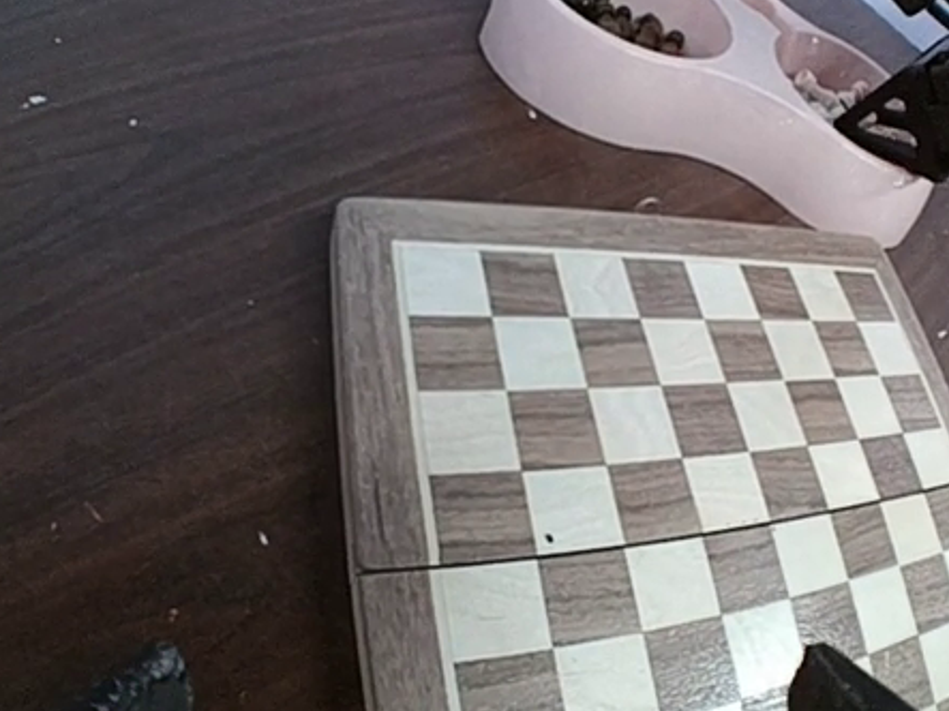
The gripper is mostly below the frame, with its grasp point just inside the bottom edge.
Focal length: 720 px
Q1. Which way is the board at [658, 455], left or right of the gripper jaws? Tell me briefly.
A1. Going by the photo, right.

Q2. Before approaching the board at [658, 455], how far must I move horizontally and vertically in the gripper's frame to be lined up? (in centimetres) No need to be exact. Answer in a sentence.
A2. Shift 6 centimeters right and 6 centimeters down.

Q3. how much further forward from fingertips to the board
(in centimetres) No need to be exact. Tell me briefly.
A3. 14 centimeters forward.

